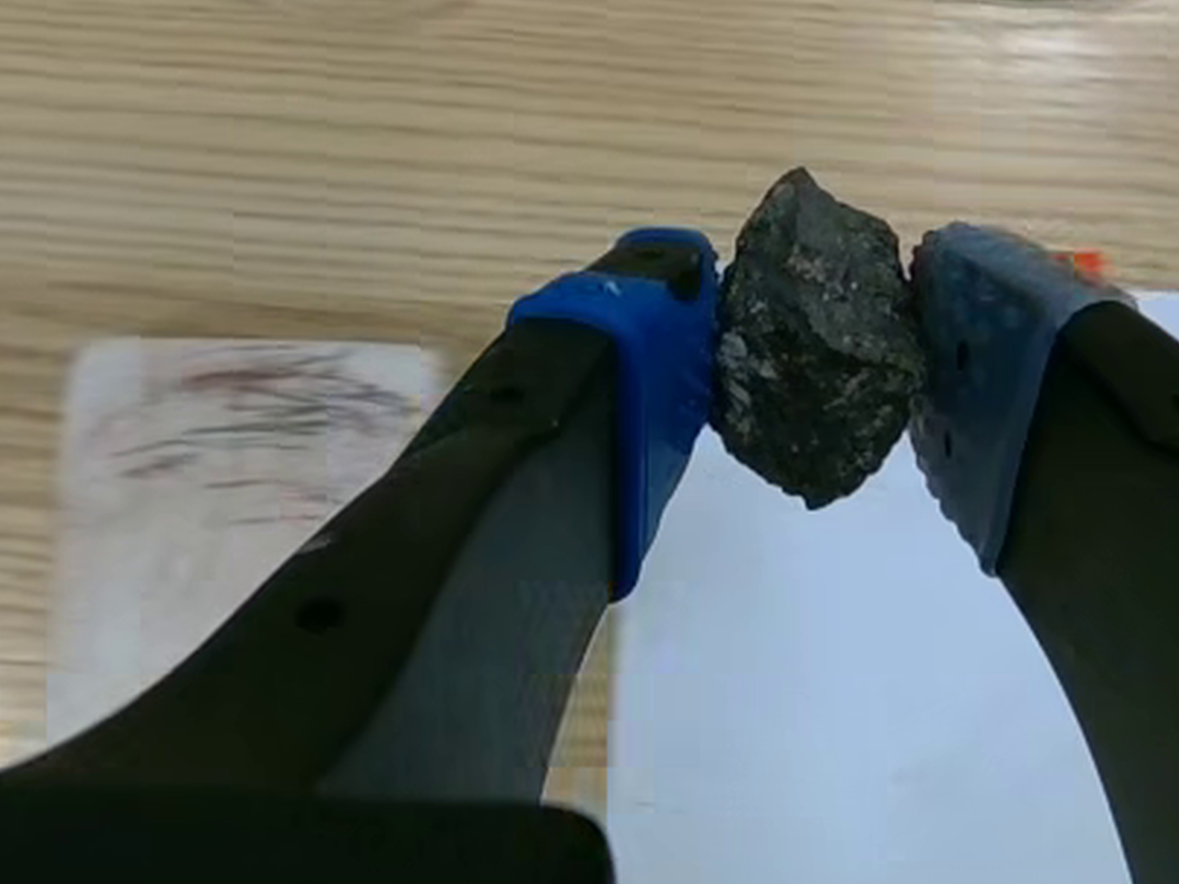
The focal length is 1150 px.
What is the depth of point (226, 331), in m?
0.207
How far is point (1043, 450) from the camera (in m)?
0.110
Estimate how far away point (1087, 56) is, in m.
0.209
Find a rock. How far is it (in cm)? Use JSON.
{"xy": [809, 319], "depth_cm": 12.1}
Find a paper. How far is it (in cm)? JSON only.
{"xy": [818, 724], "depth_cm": 20.0}
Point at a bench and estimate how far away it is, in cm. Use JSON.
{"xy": [646, 112], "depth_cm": 21.0}
